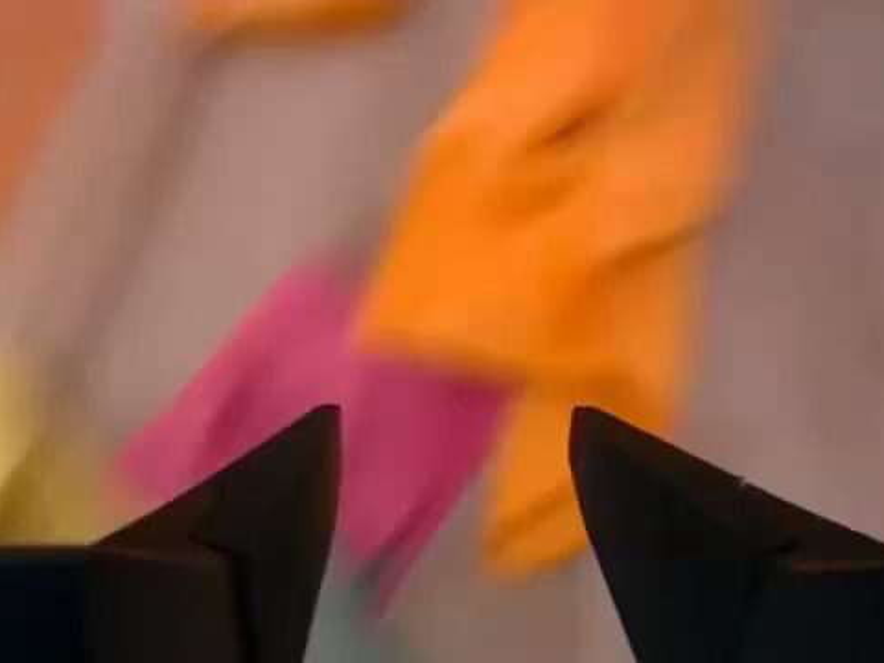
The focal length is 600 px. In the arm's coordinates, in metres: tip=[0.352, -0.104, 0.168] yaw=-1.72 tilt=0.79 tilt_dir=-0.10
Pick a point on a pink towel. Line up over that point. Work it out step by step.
Pink towel: at (288, 367)
Spot straight below the gripper: (458, 547)
Gap right in the picture: about -0.081 m
Gap up in the picture: about 0.083 m
Picture right, in the arm's axes = (cos(yaw), sin(yaw)) = (cos(-1.72), sin(-1.72)) = (-0.149, -0.989)
Picture up, in the arm's axes = (-sin(yaw), cos(yaw)) = (0.989, -0.149)
Move = gap right * picture right + gap up * picture up = -0.081 * (-0.149, -0.989) + 0.083 * (0.989, -0.149) = (0.094, 0.068) m
New position = tip + move = (0.352, -0.104) + (0.094, 0.068) = (0.446, -0.036) m
Length of the move = sqrt(0.094^2 + 0.068^2) = 0.116 m
Lined up before the move (within 0.02 m)? 0.116 >= 0.02, so no
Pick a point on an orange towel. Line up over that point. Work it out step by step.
Orange towel: at (533, 282)
Spot straight below the gripper: (458, 547)
Gap right in the picture: about 0.040 m
Gap up in the picture: about 0.120 m
Picture right, in the arm's axes = (cos(yaw), sin(yaw)) = (cos(-1.72), sin(-1.72)) = (-0.149, -0.989)
Picture up, in the arm's axes = (-sin(yaw), cos(yaw)) = (0.989, -0.149)
Move = gap right * picture right + gap up * picture up = 0.040 * (-0.149, -0.989) + 0.120 * (0.989, -0.149) = (0.113, -0.057) m
New position = tip + move = (0.352, -0.104) + (0.113, -0.057) = (0.465, -0.161) m
Length of the move = sqrt(0.113^2 + (-0.057)^2) = 0.127 m
Lined up before the move (within 0.02 m)? 0.127 >= 0.02, so no
